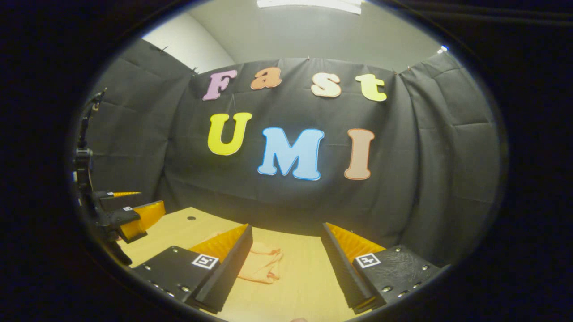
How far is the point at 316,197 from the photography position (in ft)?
2.37

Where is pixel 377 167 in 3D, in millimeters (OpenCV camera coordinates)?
(497, 15, 679)

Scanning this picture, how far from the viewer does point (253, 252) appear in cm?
46.5

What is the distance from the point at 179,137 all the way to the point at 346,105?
1204 mm

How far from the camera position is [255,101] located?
0.84m

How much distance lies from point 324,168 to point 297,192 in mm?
203

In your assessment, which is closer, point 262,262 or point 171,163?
point 262,262

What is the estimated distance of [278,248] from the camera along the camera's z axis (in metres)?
0.53

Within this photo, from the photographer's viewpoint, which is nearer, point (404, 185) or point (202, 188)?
point (404, 185)

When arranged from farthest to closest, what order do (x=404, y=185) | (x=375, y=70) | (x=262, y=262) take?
(x=375, y=70), (x=404, y=185), (x=262, y=262)

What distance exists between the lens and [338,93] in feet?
2.50

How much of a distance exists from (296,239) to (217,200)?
52.3cm

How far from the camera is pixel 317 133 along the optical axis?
0.75 m

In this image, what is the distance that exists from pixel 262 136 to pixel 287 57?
999mm

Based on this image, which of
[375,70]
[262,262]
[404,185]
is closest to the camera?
[262,262]

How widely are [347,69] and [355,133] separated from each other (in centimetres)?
61.1

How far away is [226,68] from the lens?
2.982 feet

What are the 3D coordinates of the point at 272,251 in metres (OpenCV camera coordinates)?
(-0.059, 0.412, 0.493)

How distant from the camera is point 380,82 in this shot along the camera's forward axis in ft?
2.30

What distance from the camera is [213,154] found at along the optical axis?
812 millimetres

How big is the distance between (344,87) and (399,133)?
484 mm

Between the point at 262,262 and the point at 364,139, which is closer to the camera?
the point at 262,262

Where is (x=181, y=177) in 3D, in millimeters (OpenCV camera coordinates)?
(-753, 103, 815)
